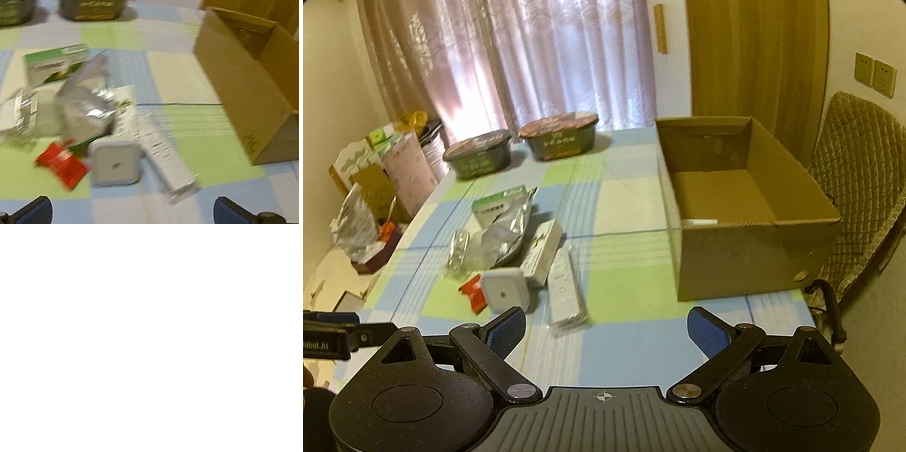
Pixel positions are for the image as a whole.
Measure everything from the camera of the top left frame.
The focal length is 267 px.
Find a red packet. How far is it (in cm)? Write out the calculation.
Location: (63, 164)
Edge pixels: (54, 175), (71, 153)
Size in the image = √((71 − 54)² + (175 − 153)²) = 28 px
True size ≈ 3.8 cm
Distance from the camera = focal length × true size ÷ size in the image = 267 × 3.8 ÷ 28 = 36.2 cm
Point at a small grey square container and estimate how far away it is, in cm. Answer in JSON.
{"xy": [114, 164], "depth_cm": 33.4}
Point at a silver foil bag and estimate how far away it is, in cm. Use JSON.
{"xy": [86, 102], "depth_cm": 36.5}
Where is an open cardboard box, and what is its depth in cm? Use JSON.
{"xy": [264, 85], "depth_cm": 37.9}
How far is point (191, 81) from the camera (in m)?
0.547
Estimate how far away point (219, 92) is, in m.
0.523
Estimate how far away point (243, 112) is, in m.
0.444
